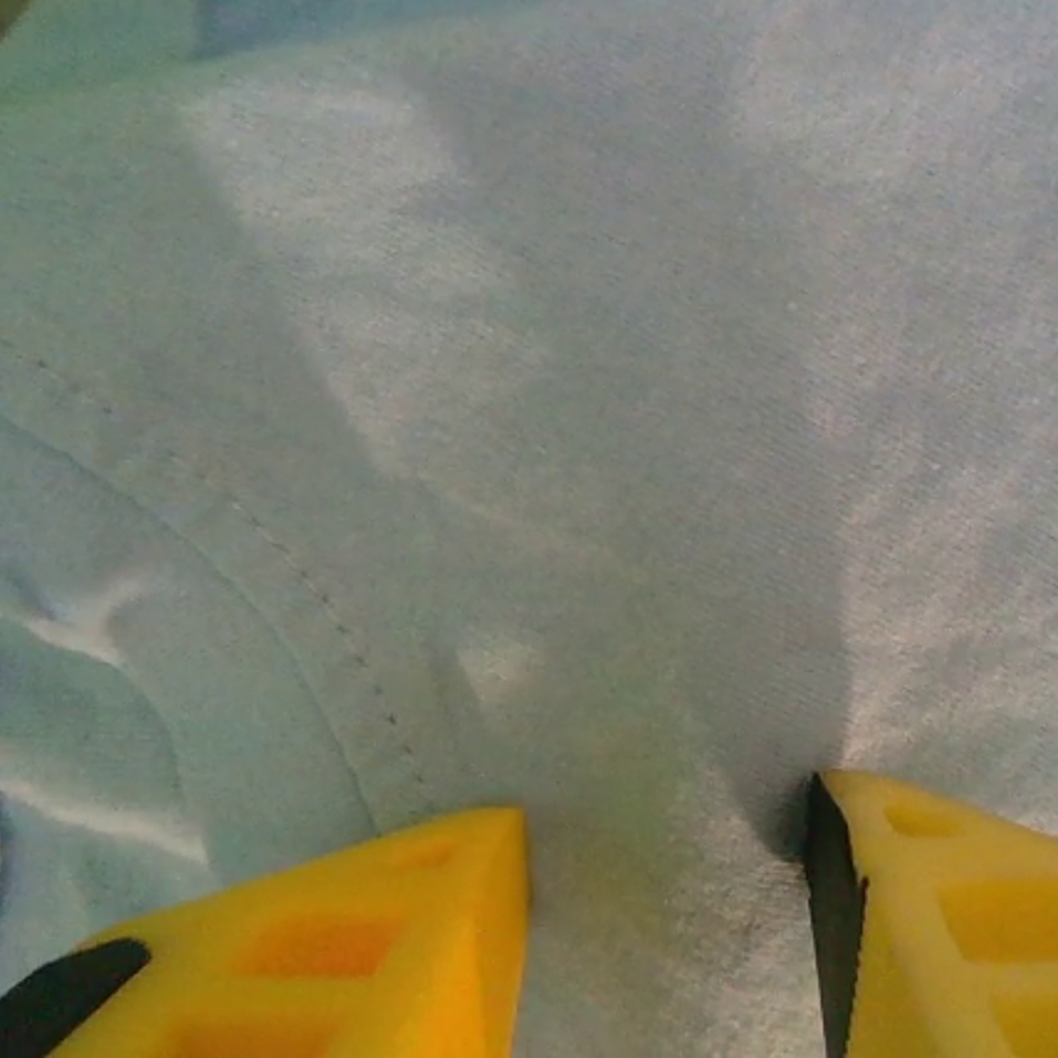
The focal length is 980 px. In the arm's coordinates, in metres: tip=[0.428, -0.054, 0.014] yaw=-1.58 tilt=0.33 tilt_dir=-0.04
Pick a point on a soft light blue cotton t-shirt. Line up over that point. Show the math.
Soft light blue cotton t-shirt: pixel (619, 354)
Spot straight below the gripper: (665, 826)
Error right in the image ≈ -0.003 m
Error up in the image ≈ 0.045 m
Image right, in the arm's axes = (cos(yaw), sin(yaw)) = (cos(-1.58), sin(-1.58)) = (-0.009, -1.000)
Image up, in the arm's axes = (-sin(yaw), cos(yaw)) = (1.000, -0.009)
Move = error right * image right + error up * image up = -0.003 * (-0.009, -1.000) + 0.045 * (1.000, -0.009) = (0.045, 0.003) m
Goal = tip + move = (0.428, -0.054) + (0.045, 0.003) = (0.473, -0.051) m
Length of the move = sqrt(0.045^2 + 0.003^2) = 0.045 m
Lined up already (within 0.02 m)? 0.045 >= 0.02, so no
